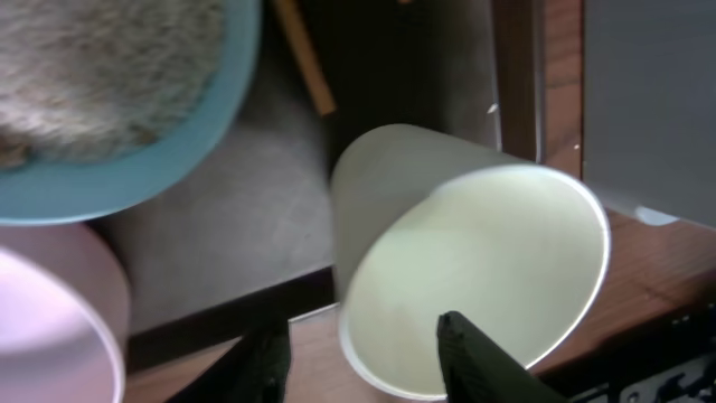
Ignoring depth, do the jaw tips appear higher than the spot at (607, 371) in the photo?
yes

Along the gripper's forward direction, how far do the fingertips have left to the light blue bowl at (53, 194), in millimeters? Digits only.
22

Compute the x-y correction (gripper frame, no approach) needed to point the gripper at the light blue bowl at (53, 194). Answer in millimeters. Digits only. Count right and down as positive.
[-86, -29]

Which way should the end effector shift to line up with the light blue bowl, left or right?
left

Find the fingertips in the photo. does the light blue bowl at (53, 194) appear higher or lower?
higher

